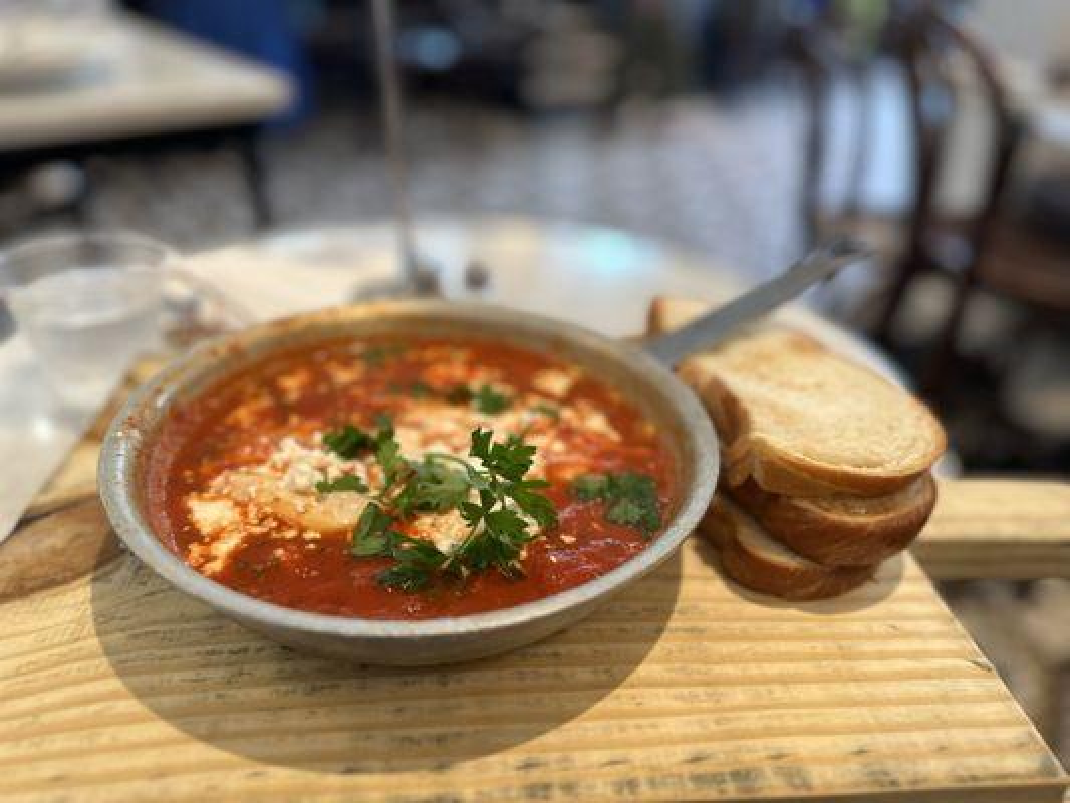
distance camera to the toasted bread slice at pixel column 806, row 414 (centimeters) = 53.2
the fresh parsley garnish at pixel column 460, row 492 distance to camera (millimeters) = 474
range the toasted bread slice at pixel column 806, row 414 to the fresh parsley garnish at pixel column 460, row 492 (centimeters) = 14.2
